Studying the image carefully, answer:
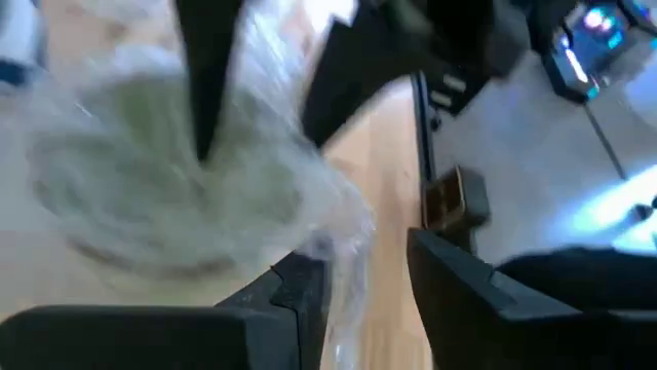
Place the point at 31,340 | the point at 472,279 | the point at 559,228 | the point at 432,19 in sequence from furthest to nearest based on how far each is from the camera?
the point at 559,228 > the point at 432,19 > the point at 472,279 > the point at 31,340

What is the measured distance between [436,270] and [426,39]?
92 mm

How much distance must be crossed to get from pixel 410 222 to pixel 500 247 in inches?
50.92

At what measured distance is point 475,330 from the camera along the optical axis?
0.061 m

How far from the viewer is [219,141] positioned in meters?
0.136

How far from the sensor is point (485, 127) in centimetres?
185.8

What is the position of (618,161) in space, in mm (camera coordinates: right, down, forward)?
(1841, -164, 2108)

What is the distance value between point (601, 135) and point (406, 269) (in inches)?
105.27

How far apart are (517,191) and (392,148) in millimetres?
1569

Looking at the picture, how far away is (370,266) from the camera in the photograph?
0.824 feet

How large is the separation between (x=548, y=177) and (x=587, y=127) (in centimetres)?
88.0

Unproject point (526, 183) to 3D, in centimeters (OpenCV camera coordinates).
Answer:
(100.3, -2.0, 170.1)

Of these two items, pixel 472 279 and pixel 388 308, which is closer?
pixel 472 279

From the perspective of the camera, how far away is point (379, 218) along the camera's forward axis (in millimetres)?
278

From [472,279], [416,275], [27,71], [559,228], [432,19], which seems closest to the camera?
[472,279]

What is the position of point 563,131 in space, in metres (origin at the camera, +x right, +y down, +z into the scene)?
(1.522, -0.370, 2.163)

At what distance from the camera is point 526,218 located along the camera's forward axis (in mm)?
1547

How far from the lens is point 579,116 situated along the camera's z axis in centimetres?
235.9

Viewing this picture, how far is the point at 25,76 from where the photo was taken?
8.18 inches

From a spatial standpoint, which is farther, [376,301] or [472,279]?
[376,301]

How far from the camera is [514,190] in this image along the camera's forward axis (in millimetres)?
1635

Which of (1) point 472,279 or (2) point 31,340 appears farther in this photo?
(1) point 472,279

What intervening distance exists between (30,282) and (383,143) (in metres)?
0.277
